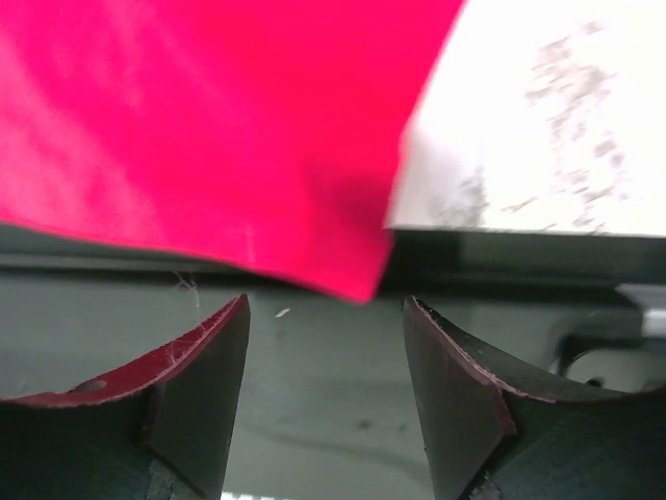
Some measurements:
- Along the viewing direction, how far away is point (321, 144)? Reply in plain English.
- It's about 13.4 cm away.
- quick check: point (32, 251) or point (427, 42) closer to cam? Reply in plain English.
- Point (427, 42) is closest.
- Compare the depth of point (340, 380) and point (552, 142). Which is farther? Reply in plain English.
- Point (340, 380), it's more distant.
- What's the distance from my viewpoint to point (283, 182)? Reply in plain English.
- Maybe 13.9 cm.
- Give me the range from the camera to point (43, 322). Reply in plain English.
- Close to 18.0 cm.
